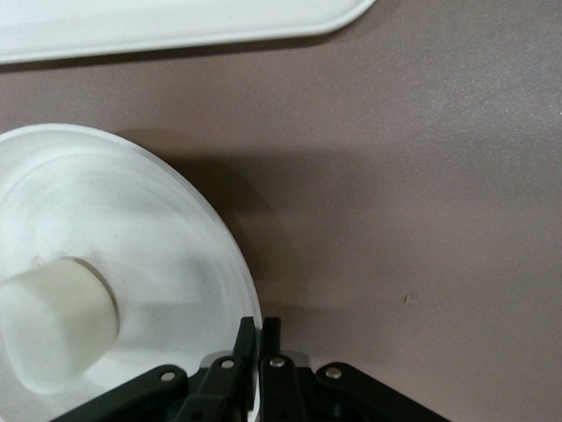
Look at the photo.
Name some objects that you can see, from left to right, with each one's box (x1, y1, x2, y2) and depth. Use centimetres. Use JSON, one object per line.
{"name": "white tray", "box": [0, 0, 375, 63], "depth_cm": 17.1}
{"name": "white round plate", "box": [0, 125, 261, 422], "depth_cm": 18.1}
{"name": "white cylinder", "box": [0, 258, 119, 394], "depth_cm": 16.2}

